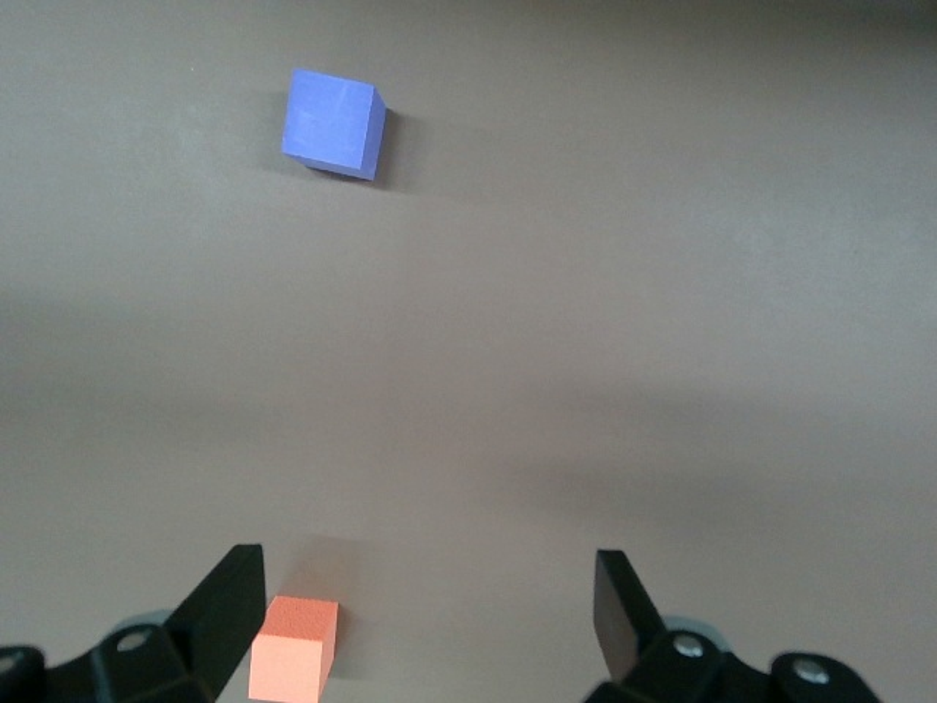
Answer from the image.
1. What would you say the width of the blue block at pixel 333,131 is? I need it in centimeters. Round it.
7 cm
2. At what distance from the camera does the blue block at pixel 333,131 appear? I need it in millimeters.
406 mm
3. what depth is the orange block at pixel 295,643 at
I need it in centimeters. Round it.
48 cm
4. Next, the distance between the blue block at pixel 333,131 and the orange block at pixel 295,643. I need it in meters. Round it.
0.42 m
